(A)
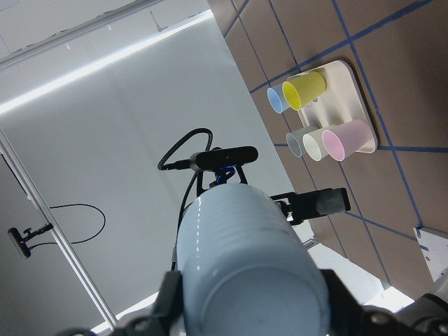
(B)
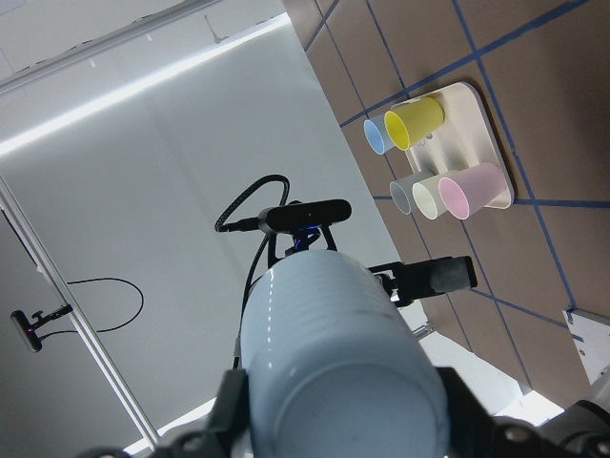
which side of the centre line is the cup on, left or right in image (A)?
right
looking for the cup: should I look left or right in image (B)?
right
